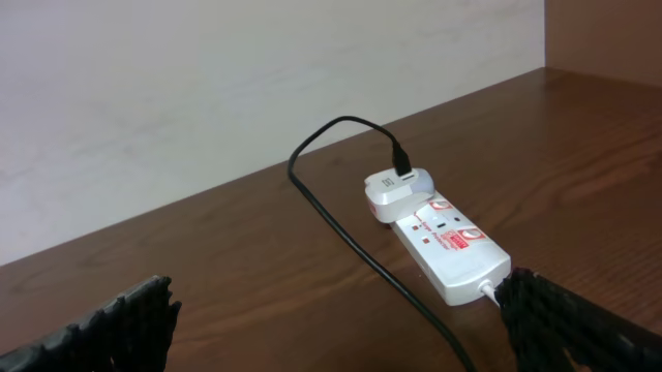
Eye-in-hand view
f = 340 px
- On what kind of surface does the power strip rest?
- The power strip rests on a dark brown surface with a wood-like appearance.
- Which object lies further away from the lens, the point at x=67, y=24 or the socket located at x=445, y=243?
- The point at x=67, y=24 is more distant.
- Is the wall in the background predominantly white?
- Yes, the wall in the background is predominantly white.
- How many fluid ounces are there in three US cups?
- There are 24 US fluid ounces in three US cups.
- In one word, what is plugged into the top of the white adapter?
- Cable
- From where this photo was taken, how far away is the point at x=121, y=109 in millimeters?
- The depth is 526 mm.
